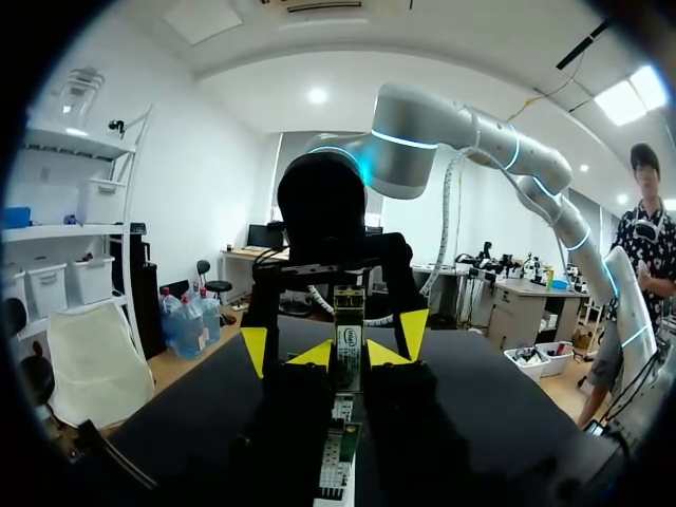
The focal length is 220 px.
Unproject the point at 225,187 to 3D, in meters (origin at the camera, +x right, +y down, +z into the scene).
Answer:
(-1.561, -0.901, 2.419)

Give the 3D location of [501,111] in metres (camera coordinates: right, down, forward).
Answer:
(1.591, -1.529, 1.515)

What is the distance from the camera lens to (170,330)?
127.6 centimetres

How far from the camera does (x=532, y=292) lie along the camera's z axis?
56.38 inches

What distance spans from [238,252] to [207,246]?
0.405 m

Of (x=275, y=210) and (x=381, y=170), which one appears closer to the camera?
(x=381, y=170)

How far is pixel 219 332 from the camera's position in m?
1.666

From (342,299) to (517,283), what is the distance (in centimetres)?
244.1

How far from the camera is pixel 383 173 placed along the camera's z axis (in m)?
0.294

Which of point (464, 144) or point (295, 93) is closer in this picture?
point (464, 144)

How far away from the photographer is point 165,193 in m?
1.500

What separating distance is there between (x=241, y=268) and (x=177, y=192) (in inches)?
60.93

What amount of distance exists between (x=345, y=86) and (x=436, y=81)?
0.889 meters

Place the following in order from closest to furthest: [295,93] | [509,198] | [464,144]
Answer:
[464,144] → [295,93] → [509,198]

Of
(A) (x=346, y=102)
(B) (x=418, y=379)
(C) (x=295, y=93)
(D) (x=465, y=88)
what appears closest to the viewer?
(B) (x=418, y=379)

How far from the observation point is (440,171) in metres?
2.765

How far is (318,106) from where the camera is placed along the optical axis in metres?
2.180

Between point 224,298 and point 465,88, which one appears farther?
point 224,298

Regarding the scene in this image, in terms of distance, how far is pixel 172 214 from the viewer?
1.648 metres

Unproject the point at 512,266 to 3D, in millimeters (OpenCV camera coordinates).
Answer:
(1588, 81, 1719)

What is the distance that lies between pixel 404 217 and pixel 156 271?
296.5cm

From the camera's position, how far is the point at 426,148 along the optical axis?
26.1 cm

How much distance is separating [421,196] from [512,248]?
1.567 metres
